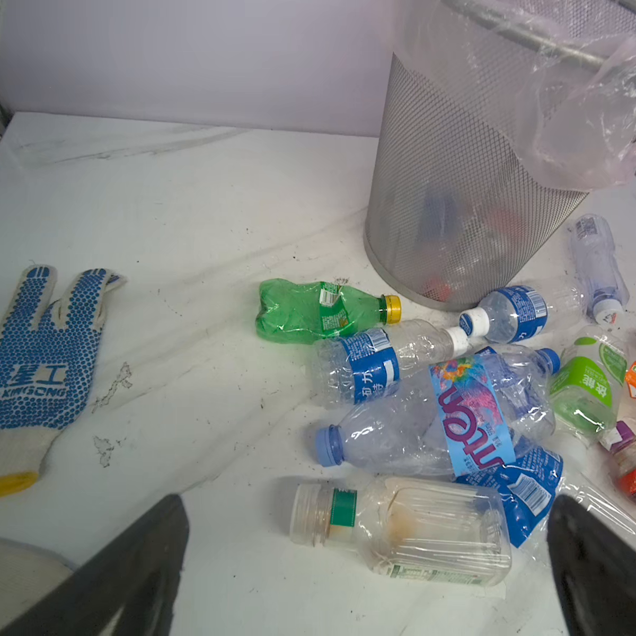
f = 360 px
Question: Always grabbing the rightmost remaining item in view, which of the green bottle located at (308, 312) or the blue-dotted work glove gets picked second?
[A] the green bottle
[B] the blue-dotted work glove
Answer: B

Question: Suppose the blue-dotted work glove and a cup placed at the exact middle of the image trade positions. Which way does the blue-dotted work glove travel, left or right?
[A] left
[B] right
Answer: B

